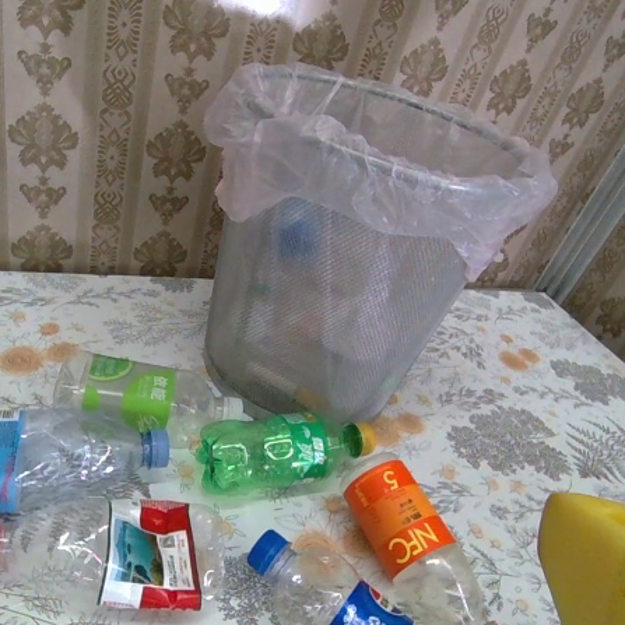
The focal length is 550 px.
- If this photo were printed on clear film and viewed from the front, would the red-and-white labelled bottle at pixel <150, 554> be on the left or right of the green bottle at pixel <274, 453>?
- left
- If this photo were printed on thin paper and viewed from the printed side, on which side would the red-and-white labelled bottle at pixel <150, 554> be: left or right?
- left
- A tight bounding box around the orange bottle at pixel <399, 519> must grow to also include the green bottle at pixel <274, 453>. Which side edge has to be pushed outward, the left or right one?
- left
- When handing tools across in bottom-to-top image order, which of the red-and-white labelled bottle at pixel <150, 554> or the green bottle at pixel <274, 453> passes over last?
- the green bottle
